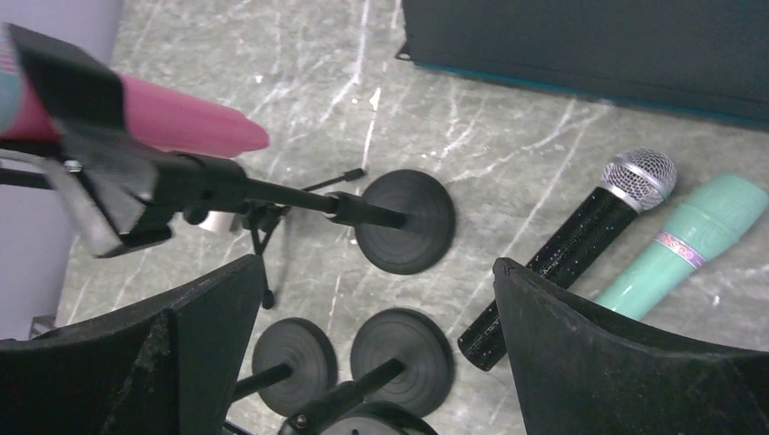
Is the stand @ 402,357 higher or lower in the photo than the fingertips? lower
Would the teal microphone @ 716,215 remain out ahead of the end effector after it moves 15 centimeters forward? no
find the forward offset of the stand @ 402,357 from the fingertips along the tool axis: 6.2 centimeters
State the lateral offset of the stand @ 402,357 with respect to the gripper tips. 1.6 centimeters to the right
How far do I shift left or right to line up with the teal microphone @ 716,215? 25.7 centimeters to the right
